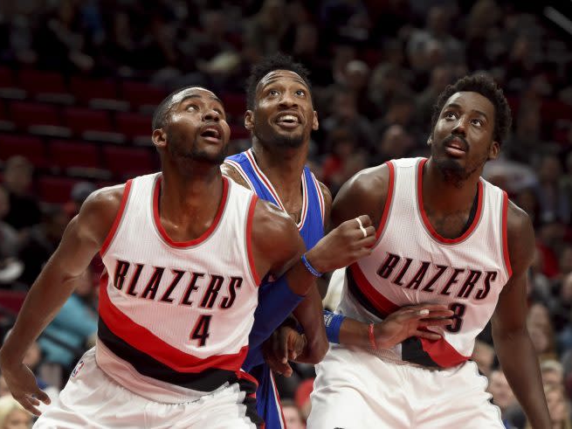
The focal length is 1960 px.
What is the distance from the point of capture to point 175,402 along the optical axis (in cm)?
729

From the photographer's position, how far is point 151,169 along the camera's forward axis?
67.8 ft

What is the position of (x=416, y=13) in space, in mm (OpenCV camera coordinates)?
(1851, -2838, 27718)

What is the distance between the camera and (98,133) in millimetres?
21548

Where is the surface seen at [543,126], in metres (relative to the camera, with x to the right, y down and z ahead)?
(3.25, -1.11, 24.78)

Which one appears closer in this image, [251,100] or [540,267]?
[251,100]

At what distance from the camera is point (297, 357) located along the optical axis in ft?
26.3

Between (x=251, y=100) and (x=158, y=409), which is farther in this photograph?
(x=251, y=100)

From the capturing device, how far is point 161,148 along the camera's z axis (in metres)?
7.58

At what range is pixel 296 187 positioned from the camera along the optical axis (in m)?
8.69

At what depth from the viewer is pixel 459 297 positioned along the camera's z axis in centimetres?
830

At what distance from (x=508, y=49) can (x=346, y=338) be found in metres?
18.8

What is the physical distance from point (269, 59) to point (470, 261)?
1630 mm

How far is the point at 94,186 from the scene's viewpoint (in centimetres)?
1853

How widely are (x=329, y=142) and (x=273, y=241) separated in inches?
504

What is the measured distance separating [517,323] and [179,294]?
6.95ft

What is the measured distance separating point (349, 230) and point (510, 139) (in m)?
15.6

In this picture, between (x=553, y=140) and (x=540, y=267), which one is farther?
(x=553, y=140)

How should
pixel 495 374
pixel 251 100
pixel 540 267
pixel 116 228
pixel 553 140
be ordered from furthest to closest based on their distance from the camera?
pixel 553 140
pixel 540 267
pixel 495 374
pixel 251 100
pixel 116 228

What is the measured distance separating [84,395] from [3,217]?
393 inches

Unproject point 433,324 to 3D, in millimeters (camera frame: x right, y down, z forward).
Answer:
(617, 460, 8203)

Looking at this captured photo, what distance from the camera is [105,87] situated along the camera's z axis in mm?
22783

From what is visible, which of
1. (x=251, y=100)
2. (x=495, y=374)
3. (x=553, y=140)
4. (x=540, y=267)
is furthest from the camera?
(x=553, y=140)
